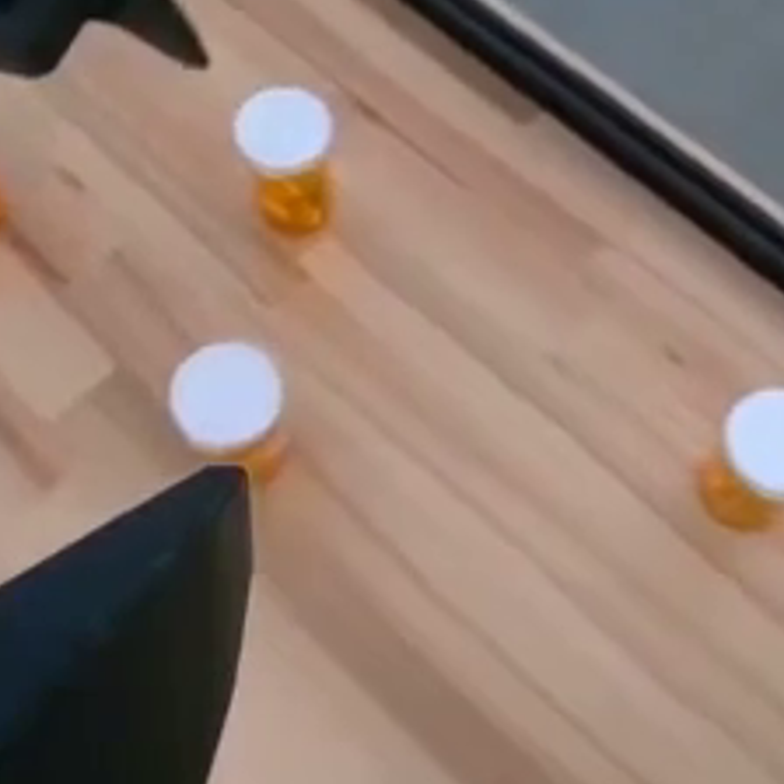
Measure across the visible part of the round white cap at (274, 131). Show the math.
True size ≈ 4.3 cm
Endpoints: (236, 131), (330, 131)
Size in pixels = 330 - 236 = 94 px
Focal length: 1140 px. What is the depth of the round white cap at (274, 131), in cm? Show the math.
Distance = focal length × true size / size in pixels = 1140 × 4.3 / 94 = 52.1 cm
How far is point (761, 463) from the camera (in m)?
0.453
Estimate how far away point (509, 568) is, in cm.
49.9
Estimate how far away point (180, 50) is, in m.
0.401
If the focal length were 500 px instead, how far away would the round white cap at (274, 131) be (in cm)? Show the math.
Distance = focal length × true size / size in pixels = 500 × 4.3 / 94 = 22.9 cm
